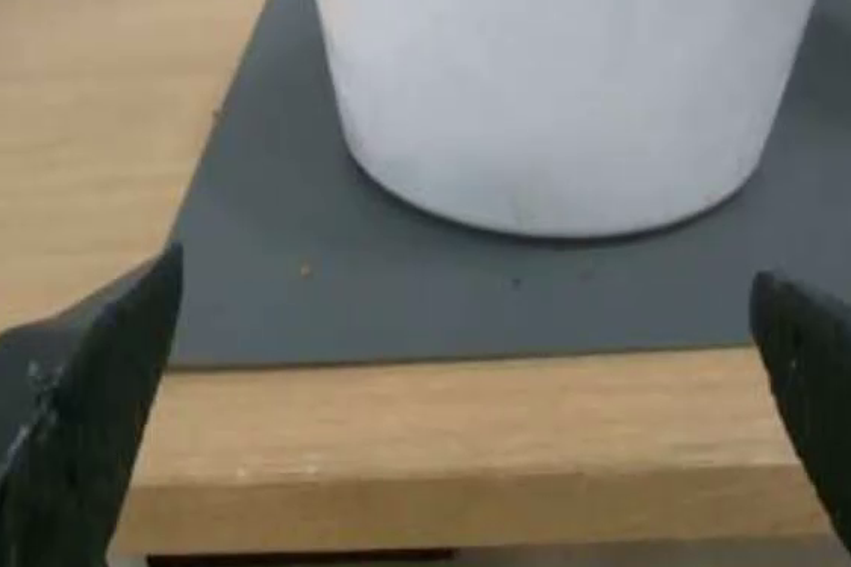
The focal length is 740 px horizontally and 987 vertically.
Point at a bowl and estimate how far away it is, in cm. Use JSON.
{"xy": [574, 20], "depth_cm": 22.9}
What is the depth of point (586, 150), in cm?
25.4
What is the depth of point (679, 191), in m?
0.272
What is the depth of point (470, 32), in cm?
23.9
